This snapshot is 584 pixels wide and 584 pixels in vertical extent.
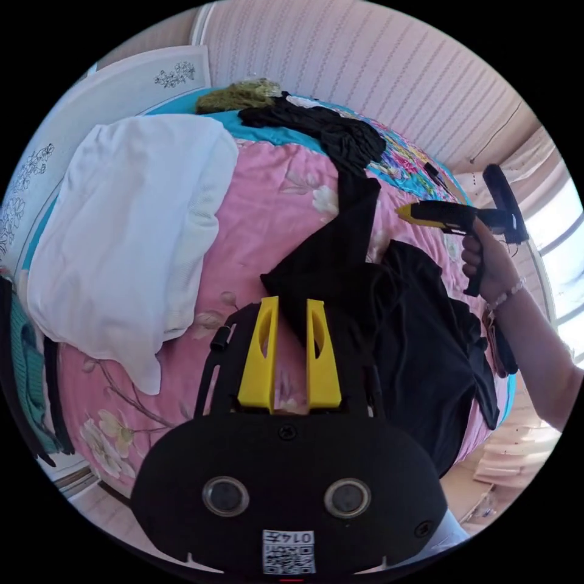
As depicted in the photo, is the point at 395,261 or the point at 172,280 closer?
the point at 172,280

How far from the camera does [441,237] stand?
39.0 cm

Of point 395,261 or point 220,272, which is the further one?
point 395,261

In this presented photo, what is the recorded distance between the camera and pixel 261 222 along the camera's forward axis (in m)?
0.263

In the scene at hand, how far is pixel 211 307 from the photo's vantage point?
207mm

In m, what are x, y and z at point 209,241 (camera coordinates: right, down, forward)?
(-0.109, -0.072, 0.198)

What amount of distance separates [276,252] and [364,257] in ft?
0.506

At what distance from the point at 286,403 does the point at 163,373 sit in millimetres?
161

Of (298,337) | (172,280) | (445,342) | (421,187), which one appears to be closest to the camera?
(172,280)

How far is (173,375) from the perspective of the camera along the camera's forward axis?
168 millimetres

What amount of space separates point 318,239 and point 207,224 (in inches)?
6.82

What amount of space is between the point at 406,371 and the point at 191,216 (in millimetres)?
392

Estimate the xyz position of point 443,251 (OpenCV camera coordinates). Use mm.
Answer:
(431, -135, 373)

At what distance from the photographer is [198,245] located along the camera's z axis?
0.181 meters

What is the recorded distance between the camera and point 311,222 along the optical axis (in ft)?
0.945

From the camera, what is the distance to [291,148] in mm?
357

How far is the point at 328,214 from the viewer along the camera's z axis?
1.001 ft

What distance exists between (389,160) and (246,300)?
820 mm

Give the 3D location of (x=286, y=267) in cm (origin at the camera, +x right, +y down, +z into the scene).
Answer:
(-1.1, -4.5, 24.5)

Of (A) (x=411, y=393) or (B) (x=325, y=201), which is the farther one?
(B) (x=325, y=201)

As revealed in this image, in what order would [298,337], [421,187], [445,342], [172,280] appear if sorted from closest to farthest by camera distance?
[172,280] → [298,337] → [445,342] → [421,187]

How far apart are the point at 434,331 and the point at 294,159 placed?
1.659ft

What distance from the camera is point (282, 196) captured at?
0.945 feet
